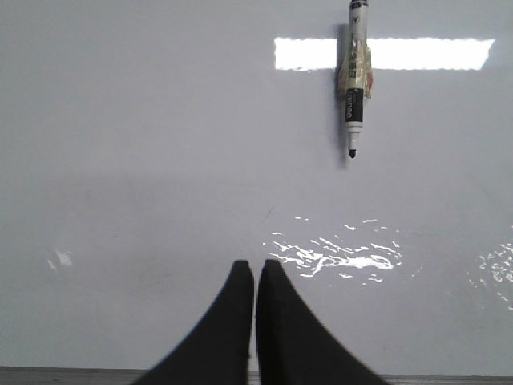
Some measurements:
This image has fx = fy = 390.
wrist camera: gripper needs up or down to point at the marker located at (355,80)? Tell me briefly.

Looks like up.

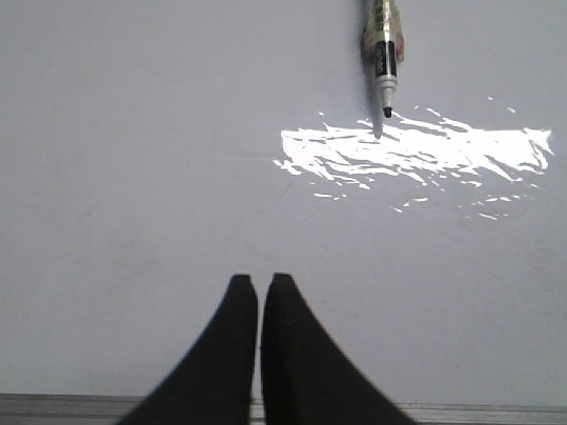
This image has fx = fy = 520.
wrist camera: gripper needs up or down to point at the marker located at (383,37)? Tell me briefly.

Looks like up.

